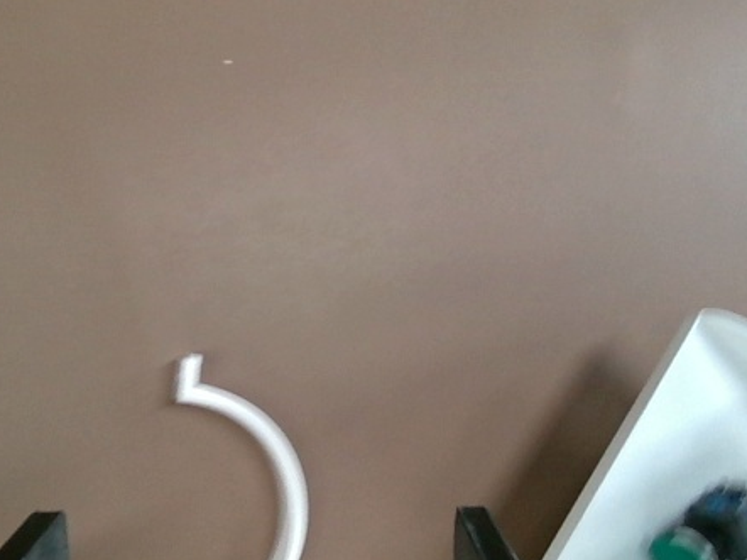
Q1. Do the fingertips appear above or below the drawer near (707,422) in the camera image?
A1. below

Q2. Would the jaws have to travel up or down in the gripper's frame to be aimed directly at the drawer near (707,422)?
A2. down

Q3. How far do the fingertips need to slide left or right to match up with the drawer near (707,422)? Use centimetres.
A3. right 30.3 centimetres

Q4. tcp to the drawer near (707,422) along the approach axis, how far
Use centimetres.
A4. 30.6 centimetres

